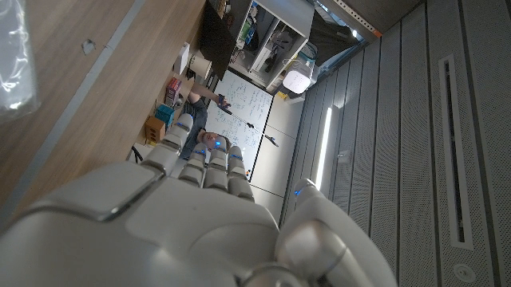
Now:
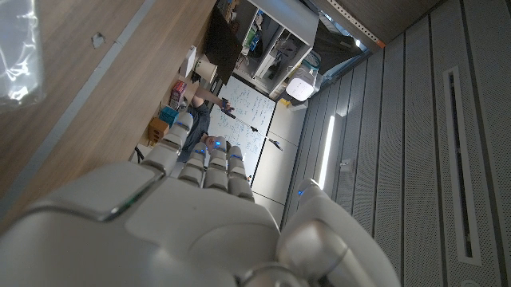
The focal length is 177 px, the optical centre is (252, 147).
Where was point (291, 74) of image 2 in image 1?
[287, 67]
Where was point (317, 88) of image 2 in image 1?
[314, 80]
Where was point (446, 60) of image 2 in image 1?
[442, 49]
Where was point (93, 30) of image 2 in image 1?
[83, 37]
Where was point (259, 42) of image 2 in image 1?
[255, 35]
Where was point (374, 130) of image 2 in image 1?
[371, 121]
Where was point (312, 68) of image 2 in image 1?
[309, 60]
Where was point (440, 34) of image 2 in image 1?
[436, 22]
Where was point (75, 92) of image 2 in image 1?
[69, 98]
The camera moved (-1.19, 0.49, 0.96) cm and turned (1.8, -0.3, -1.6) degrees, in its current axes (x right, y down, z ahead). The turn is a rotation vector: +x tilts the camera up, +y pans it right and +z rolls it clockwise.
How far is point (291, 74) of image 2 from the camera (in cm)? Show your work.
Match in image 1: (287, 67)
Lens distortion: small, but non-square pixels can throw off triangulation
Depth by eye ≈ 224.7 cm
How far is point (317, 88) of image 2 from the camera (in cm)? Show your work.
Match in image 1: (314, 80)
Lens distortion: small, but non-square pixels can throw off triangulation
Depth by eye ≈ 262.3 cm
